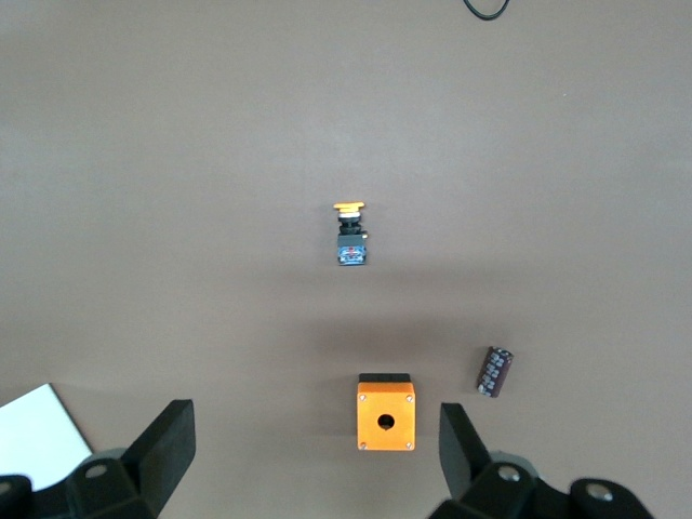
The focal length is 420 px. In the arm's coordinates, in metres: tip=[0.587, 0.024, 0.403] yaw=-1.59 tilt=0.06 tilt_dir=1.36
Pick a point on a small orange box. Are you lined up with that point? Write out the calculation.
Small orange box: at (385, 404)
Where the gripper would land: (356, 274)
Gap right in the picture ~ 0.037 m
Gap up in the picture ~ -0.158 m
Picture right, in the arm's axes = (cos(yaw), sin(yaw)) = (cos(-1.59), sin(-1.59)) = (-0.019, -1.000)
Picture up, in the arm's axes = (-sin(yaw), cos(yaw)) = (1.000, -0.019)
Move = gap right * picture right + gap up * picture up = 0.037 * (-0.019, -1.000) + (-0.158) * (1.000, -0.019) = (-0.159, -0.034) m
New position = tip + move = (0.587, 0.024) + (-0.159, -0.034) = (0.428, -0.010) m
Length of the move = sqrt((-0.159)**2 + (-0.034)**2) = 0.163 m
Lined up (within 0.02 m)? 0.163 >= 0.02, so no
